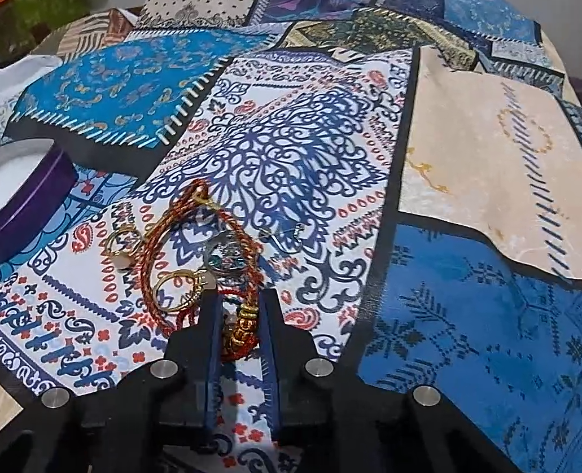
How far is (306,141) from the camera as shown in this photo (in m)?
0.17

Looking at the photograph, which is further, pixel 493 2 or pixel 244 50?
pixel 493 2

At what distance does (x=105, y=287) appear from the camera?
0.13 m

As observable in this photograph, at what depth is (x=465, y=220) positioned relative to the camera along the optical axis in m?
0.15

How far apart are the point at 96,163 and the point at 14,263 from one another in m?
0.10

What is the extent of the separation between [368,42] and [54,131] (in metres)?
0.35

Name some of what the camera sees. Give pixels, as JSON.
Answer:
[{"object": "red cord bracelet", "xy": [239, 334]}]

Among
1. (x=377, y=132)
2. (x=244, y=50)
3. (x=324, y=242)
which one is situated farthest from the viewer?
(x=244, y=50)

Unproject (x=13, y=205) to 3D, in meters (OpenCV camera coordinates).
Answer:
(-0.170, -0.017, 0.165)

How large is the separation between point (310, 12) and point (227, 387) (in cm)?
60.7

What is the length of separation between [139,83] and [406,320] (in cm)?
29.8

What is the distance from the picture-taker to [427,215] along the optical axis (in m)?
0.15

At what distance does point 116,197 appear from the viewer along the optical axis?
208 millimetres

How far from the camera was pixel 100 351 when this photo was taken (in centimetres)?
10.6

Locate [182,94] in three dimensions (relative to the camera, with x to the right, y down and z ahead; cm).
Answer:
(-8.7, -11.6, 25.9)

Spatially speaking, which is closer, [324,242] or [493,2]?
[324,242]

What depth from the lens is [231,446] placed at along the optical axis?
83 millimetres

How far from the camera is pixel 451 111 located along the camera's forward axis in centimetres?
21.4
